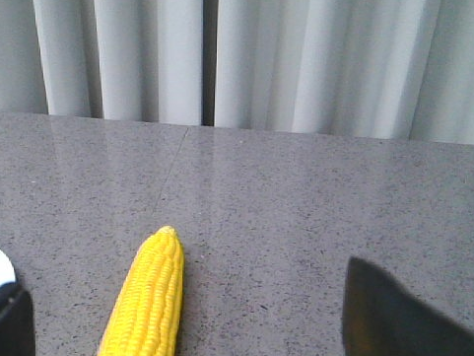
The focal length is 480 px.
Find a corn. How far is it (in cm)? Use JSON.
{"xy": [136, 353], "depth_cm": 30.8}
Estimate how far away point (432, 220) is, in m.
0.513
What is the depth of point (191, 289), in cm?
42.3
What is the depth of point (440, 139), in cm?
70.1
